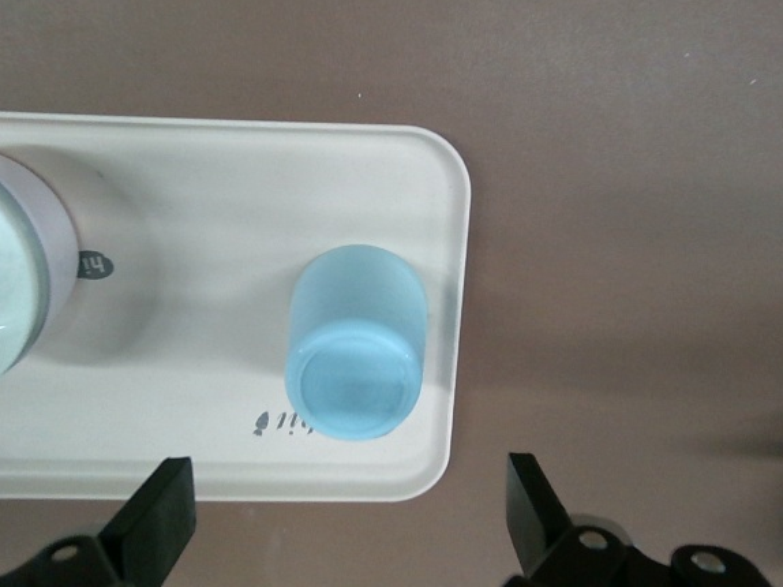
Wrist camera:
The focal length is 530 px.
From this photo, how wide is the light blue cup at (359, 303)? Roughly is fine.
It's about 57 mm across.
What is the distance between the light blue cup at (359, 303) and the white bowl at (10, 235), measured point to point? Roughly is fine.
Straight line: 147 mm.
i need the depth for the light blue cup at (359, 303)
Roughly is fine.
Looks like 226 mm.
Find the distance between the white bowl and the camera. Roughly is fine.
217 mm or so.
